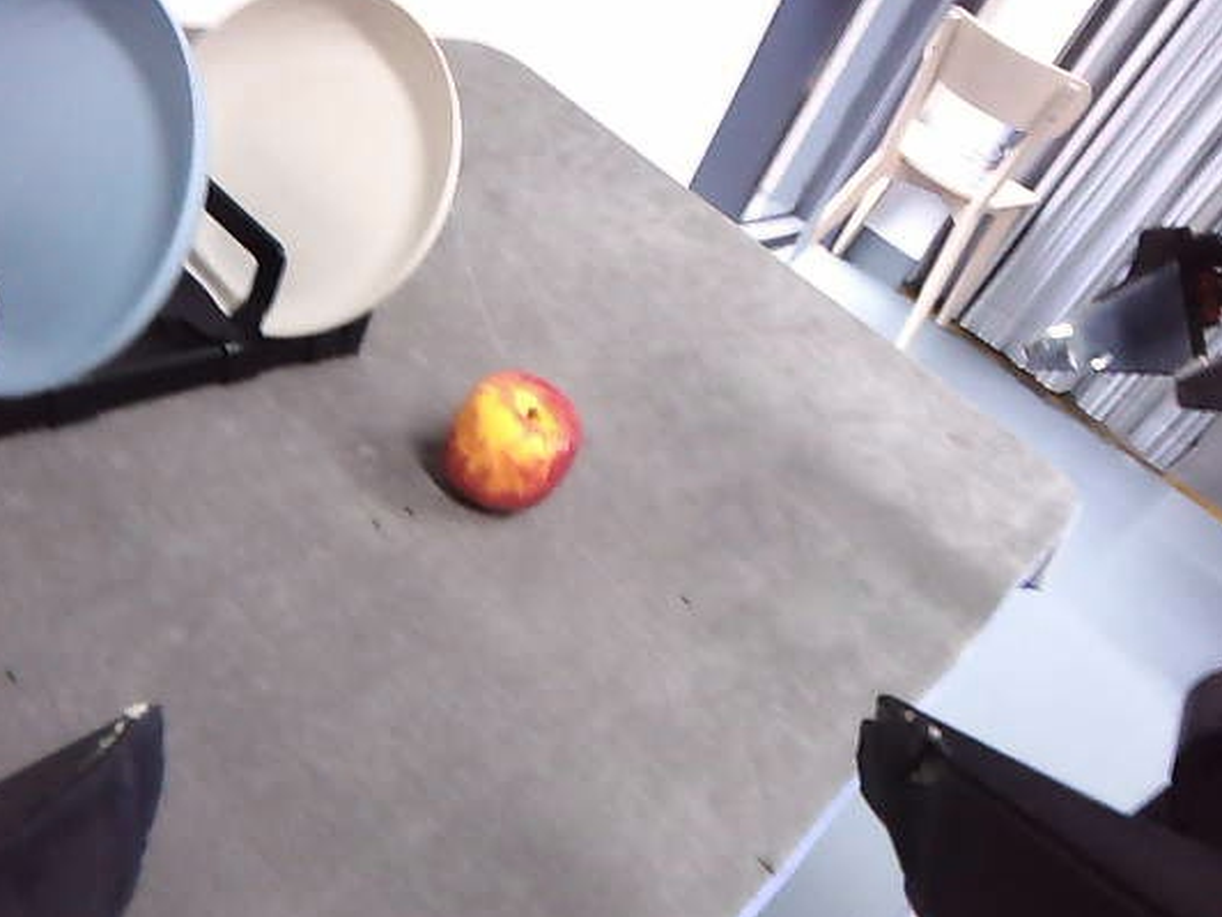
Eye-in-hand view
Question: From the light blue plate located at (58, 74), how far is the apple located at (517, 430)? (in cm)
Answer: Around 27.1 centimetres

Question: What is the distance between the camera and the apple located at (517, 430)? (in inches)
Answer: Around 21.4 inches

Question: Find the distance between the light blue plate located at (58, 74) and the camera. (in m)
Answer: Around 0.483 metres

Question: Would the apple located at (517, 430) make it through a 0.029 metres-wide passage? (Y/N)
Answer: N

